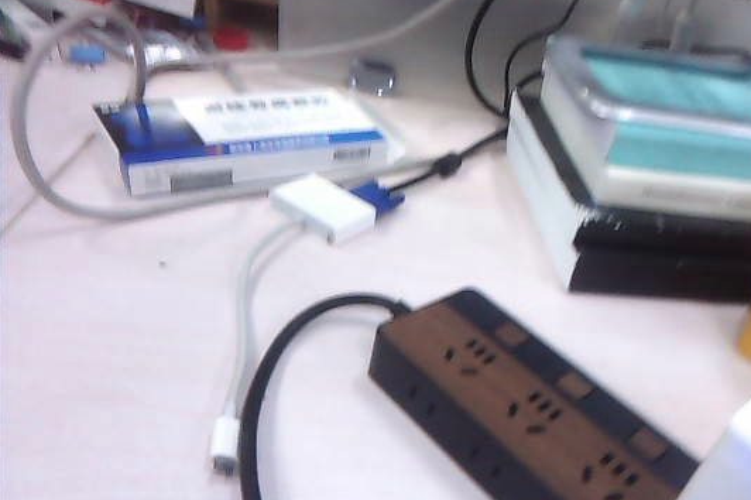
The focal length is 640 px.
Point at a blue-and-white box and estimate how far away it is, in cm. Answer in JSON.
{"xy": [246, 132], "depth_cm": 46.6}
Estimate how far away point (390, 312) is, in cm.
35.7
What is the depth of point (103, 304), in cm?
33.8
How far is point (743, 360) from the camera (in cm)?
39.8
